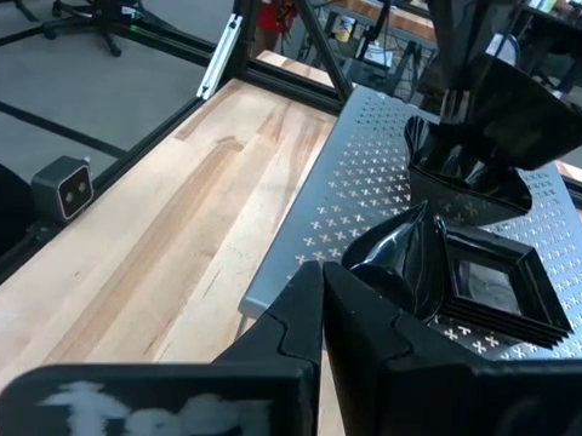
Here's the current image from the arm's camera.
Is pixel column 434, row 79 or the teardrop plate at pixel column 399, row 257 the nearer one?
The teardrop plate at pixel column 399, row 257.
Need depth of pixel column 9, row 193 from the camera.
About 63.3 cm.
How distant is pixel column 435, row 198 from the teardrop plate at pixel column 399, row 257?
About 8.3 cm.
